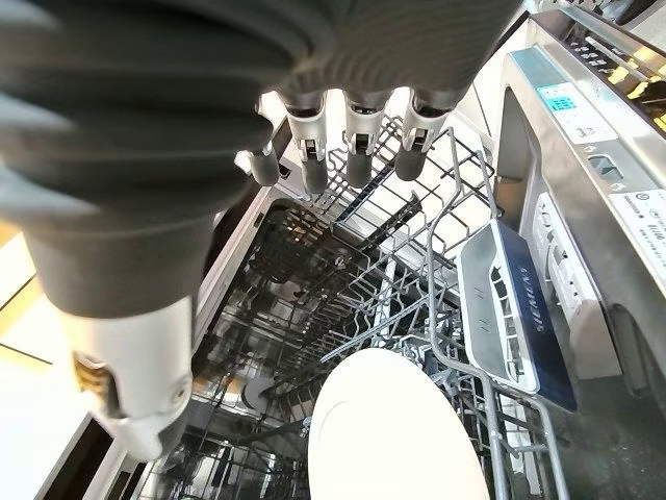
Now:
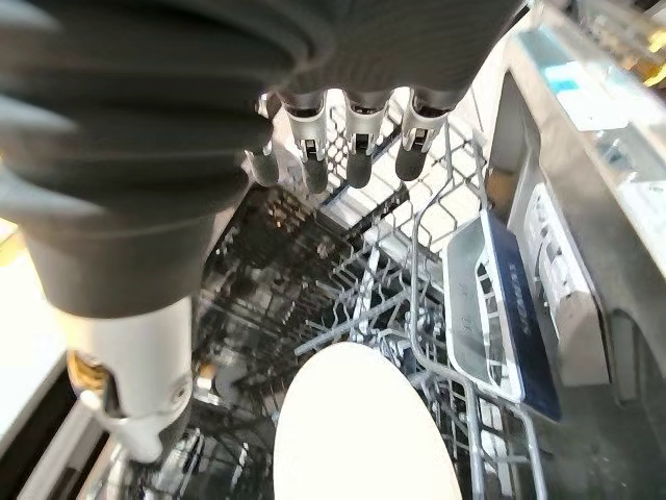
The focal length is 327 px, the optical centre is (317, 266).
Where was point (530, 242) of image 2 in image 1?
[539, 246]
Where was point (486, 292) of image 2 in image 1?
[500, 294]
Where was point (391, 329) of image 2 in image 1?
[412, 334]
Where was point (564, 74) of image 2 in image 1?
[558, 91]
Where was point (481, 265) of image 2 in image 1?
[494, 269]
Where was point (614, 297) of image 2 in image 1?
[612, 293]
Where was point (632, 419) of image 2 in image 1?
[645, 407]
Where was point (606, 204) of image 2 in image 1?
[600, 211]
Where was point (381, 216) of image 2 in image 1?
[395, 226]
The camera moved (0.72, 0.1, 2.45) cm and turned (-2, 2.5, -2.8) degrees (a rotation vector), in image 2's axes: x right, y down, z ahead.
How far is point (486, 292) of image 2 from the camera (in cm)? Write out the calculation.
Match in image 1: (500, 294)
Lens distortion: small
With the camera's turn undone = (500, 294) rotated by (2, -2.5, 2.8) degrees = (480, 290)
Parallax in x = 480 - 486 = -6 px, too small to triangulate
Estimated depth ≈ 27.8 cm
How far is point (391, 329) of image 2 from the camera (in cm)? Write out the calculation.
Match in image 1: (412, 334)
Lens distortion: small
With the camera's turn undone = (412, 334) rotated by (2, -2.5, 2.8) degrees = (393, 326)
Parallax in y = 326 - 329 = -3 px, too small to triangulate
Estimated depth ≈ 33.9 cm
